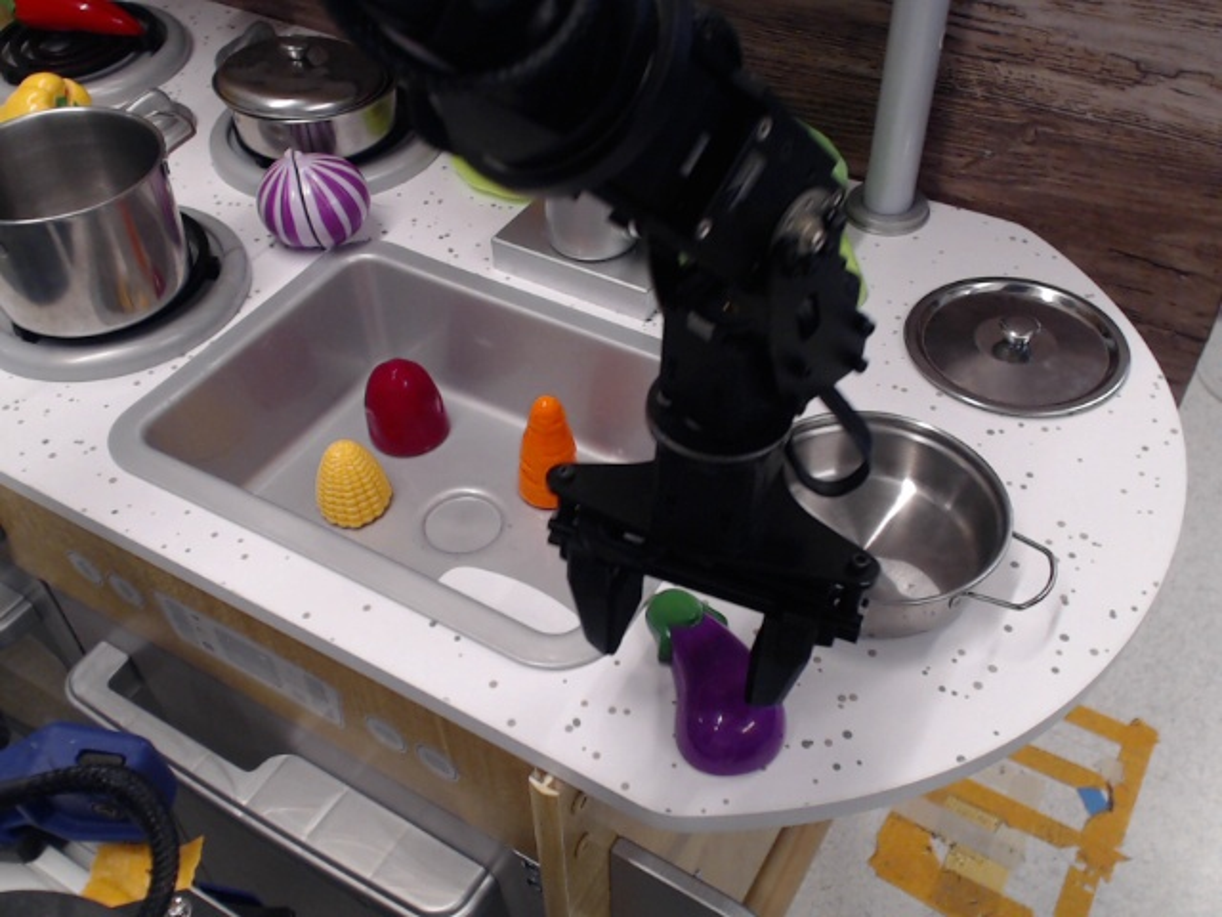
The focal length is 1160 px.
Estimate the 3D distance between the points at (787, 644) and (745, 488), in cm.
5.8
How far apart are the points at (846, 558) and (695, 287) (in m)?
0.094
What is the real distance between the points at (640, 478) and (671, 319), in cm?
7.5
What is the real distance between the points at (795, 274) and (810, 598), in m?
0.116
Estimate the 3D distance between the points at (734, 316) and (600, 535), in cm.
9.9
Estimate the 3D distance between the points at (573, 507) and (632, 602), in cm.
5.3
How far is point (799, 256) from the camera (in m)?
0.261
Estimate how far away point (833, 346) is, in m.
0.292
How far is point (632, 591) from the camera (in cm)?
39.4
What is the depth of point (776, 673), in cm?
35.6
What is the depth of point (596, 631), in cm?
38.1
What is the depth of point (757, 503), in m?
0.330
